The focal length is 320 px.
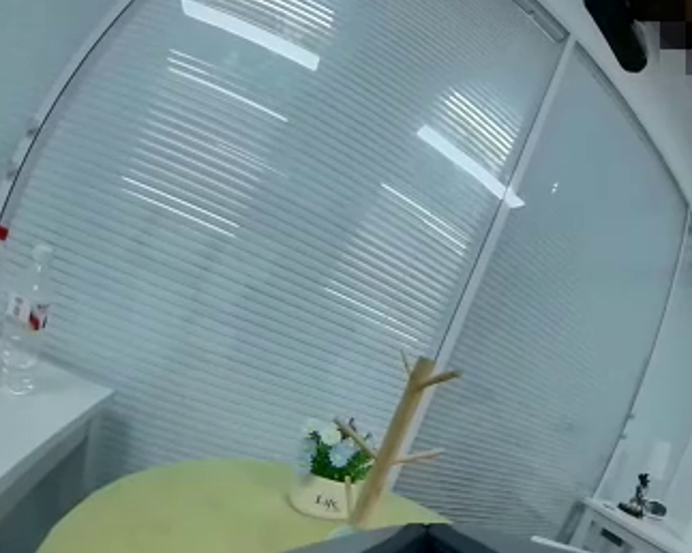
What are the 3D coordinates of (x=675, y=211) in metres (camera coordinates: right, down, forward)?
(1.550, -0.448, 1.124)

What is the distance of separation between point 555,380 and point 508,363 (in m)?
0.24

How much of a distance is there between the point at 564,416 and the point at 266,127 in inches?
49.55

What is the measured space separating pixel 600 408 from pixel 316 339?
1.14 meters

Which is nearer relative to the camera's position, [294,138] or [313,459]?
[313,459]

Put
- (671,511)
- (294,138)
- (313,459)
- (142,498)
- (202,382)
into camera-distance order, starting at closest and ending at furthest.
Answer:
(142,498) < (313,459) < (202,382) < (294,138) < (671,511)

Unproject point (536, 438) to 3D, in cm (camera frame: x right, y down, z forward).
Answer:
(63.9, 53.0, 86.9)

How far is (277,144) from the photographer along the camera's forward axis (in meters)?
0.75

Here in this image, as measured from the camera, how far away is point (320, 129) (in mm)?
775

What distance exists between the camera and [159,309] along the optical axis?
67.6 centimetres

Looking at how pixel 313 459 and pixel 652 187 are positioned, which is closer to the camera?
pixel 313 459

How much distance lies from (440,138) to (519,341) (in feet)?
2.04

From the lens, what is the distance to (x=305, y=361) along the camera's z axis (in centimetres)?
73.9

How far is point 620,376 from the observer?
0.98 meters

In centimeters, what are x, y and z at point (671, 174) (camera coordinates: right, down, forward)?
(149.3, -62.1, 111.5)

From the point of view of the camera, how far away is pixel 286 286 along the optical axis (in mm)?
741

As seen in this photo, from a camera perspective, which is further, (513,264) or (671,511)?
(671,511)

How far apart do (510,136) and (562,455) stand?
1136 mm

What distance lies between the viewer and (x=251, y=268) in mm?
727

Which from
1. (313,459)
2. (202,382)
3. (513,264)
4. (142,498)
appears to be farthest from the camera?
(513,264)

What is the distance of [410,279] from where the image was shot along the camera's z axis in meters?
0.81

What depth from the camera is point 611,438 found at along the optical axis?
3.165ft

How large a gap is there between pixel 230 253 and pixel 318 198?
0.23 metres
